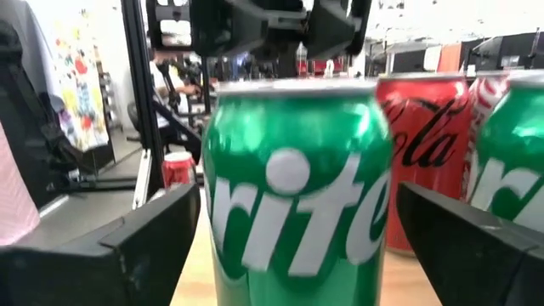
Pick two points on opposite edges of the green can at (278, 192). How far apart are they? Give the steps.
Real size ≈ 5.9 cm
Opposite edges: (205, 192), (388, 192)
Apparent size = 388 - 205 = 183 px
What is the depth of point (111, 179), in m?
0.766
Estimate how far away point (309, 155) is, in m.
0.073
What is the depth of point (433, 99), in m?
0.162
